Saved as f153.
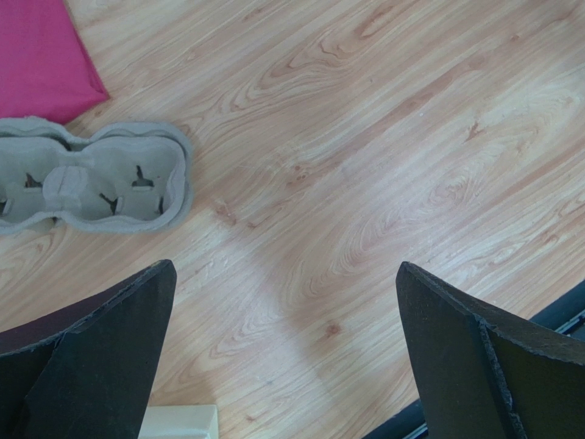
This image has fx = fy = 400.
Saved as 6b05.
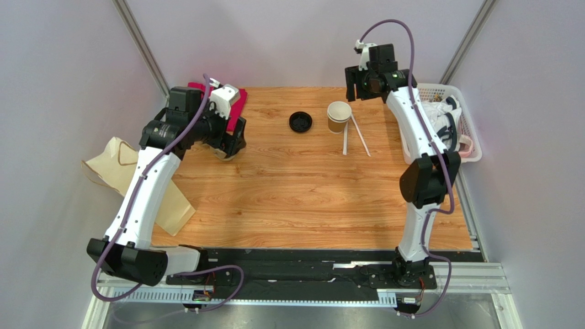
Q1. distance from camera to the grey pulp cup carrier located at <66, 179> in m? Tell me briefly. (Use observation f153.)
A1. Approximately 0.345m.

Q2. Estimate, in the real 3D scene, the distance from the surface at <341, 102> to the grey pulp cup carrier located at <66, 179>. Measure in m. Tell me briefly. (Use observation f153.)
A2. They're about 0.280m apart.

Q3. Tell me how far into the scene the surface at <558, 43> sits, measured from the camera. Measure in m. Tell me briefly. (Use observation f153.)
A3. Estimated at 0.433m.

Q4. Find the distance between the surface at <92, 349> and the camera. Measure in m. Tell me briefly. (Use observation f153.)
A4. Roughly 0.086m.

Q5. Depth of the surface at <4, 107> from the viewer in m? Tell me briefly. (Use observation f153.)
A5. It's 0.395m away.

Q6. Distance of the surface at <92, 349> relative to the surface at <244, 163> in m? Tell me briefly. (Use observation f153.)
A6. I'd say 0.350m.

